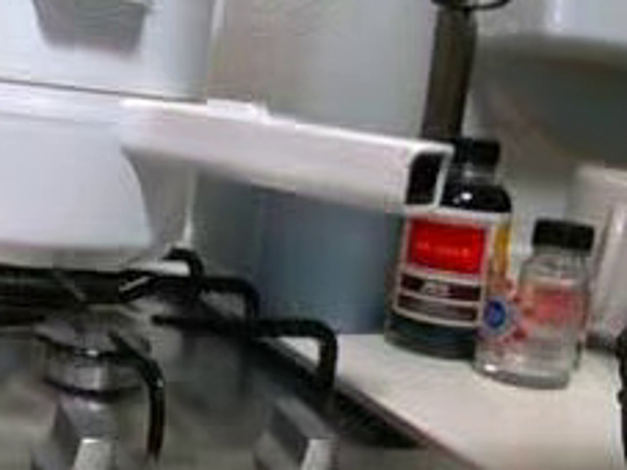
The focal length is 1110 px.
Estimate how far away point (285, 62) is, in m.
0.730
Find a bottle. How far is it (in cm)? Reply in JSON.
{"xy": [454, 244], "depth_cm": 68.0}
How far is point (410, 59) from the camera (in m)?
0.702
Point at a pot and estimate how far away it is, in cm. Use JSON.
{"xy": [42, 131], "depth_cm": 56.4}
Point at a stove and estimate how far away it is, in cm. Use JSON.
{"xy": [227, 449], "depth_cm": 41.6}
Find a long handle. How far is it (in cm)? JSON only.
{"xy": [374, 172], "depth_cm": 48.4}
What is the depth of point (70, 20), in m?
0.557
